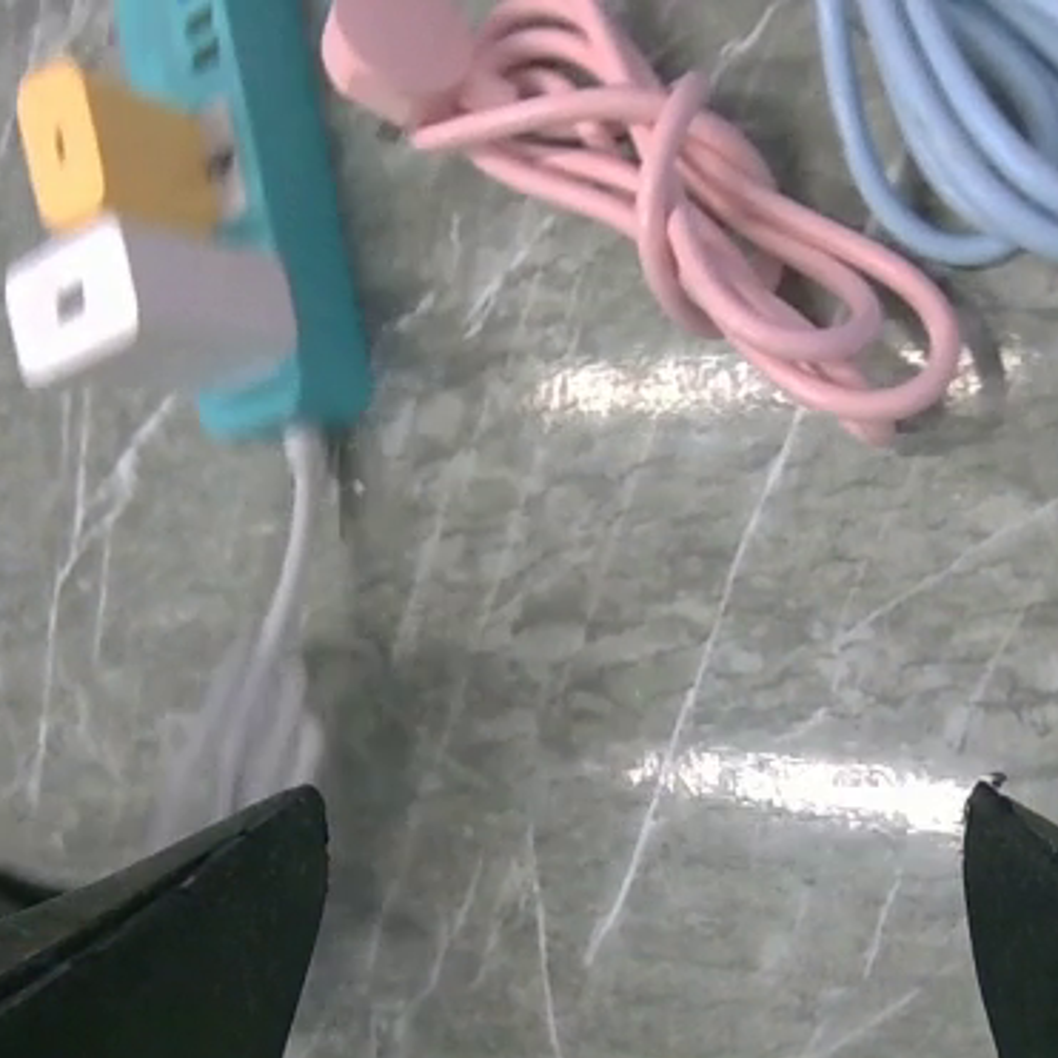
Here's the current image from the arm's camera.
Q1. Let me know the length of the plug @ x=146, y=306.
Options: 6 inches | 3 inches | 2 inches
A1. 3 inches

Q2. Give the depth of the plug @ x=146, y=306 relative to the camera.
Options: 12 inches | 8 inches
A2. 12 inches

